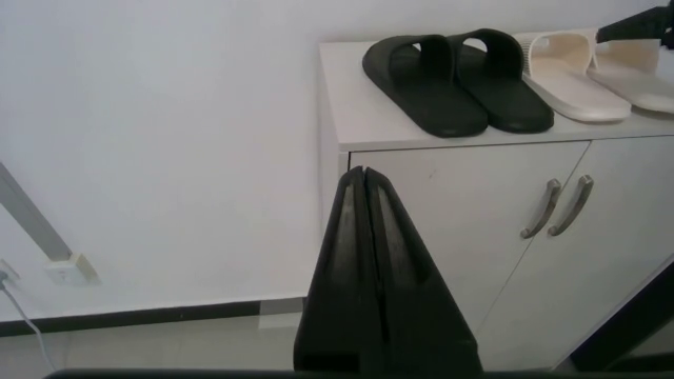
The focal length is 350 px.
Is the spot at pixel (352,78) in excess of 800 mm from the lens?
no
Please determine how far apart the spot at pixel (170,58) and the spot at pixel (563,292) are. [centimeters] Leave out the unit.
68.4
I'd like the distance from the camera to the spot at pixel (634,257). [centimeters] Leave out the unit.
47.9
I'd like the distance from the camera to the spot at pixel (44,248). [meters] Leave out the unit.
0.656
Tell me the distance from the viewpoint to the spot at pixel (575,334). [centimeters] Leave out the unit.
63.6
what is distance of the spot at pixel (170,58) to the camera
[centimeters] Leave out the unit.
48.2
